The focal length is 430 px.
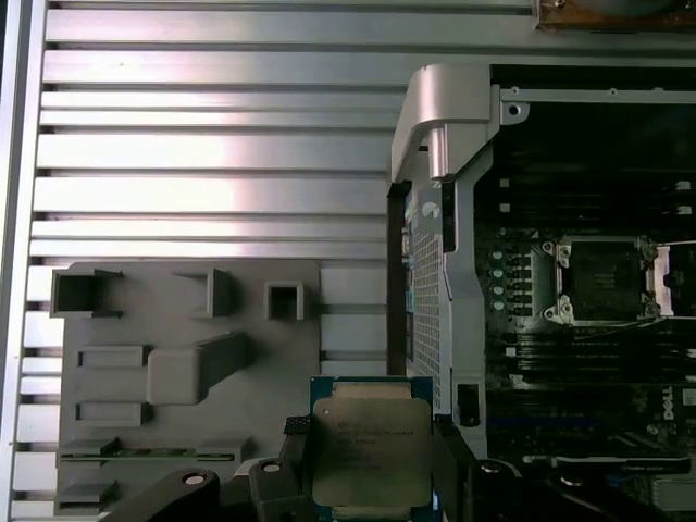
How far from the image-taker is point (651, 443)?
0.295 metres

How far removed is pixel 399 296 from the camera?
1.169 feet

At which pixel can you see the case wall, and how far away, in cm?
(446, 109), 21.3 cm

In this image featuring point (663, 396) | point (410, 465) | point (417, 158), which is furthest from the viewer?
point (663, 396)

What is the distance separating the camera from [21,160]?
38.5cm

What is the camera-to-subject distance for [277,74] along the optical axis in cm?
39.2

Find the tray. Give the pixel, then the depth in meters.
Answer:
(184, 371), 0.226 meters

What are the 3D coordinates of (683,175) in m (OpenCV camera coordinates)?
(0.283, -0.075, 0.358)

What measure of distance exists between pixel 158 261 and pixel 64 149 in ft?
0.450

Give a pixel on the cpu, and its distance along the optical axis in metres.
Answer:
[370,446], 0.152 metres

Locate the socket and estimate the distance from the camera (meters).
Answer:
(605, 277), 0.353 meters

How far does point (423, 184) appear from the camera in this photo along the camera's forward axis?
301mm

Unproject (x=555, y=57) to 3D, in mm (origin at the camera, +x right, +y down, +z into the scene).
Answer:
(194, -193, 395)

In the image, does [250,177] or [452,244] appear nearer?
[452,244]

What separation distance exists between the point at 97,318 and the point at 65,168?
151mm

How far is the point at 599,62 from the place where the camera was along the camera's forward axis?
0.395m

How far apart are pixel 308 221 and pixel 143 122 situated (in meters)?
0.176

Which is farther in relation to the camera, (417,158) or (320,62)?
(320,62)

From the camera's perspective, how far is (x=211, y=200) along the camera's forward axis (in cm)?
38.2

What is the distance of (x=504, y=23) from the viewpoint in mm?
398

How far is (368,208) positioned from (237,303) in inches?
5.52
